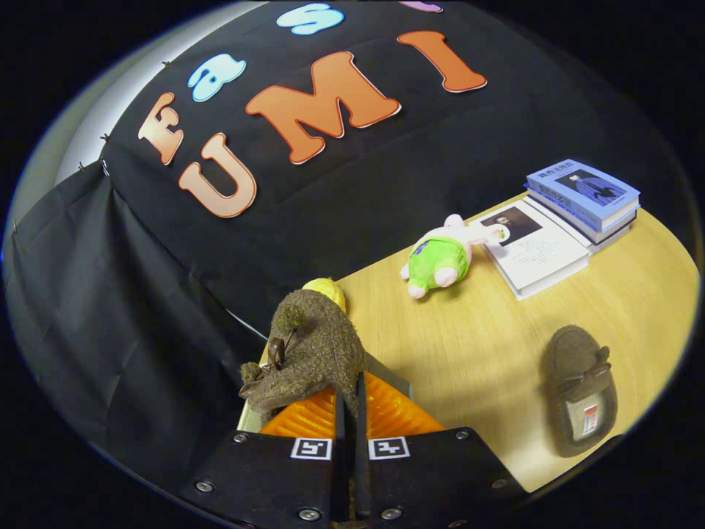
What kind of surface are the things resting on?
They are resting on a light wooden table.
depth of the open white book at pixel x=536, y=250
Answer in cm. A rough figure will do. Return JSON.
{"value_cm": 35}
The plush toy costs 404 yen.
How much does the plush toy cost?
404 yen
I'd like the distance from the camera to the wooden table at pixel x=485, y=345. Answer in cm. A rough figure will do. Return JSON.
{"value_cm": 32}
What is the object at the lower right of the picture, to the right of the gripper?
It is a fuzzy brown shoe.
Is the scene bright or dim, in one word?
Bright
